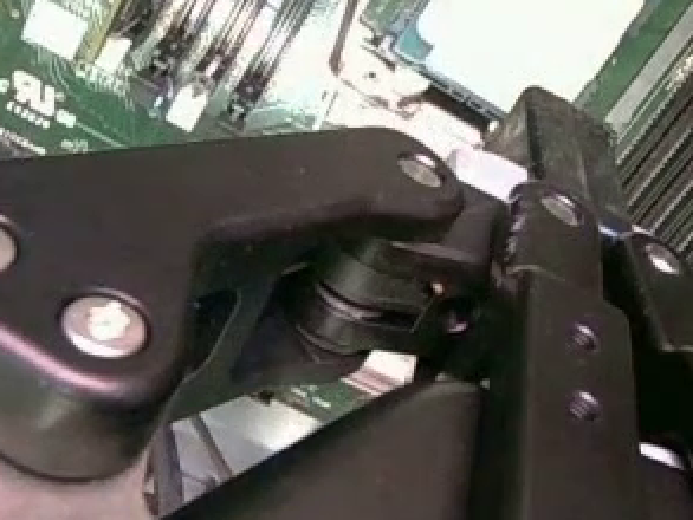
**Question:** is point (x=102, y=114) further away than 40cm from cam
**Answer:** No

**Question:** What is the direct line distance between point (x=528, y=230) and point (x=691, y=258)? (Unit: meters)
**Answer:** About 0.155m

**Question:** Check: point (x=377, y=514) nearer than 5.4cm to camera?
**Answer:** No

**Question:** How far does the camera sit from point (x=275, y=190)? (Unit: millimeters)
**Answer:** About 97mm

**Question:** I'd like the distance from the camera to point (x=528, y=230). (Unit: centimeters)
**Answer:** About 11.2cm

